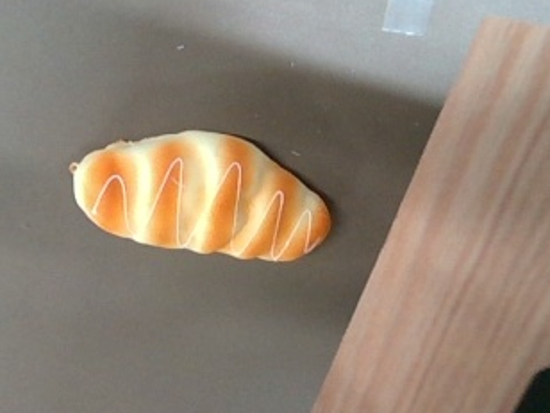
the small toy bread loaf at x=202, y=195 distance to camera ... 0.335m
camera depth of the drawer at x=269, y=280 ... can't see any drawer
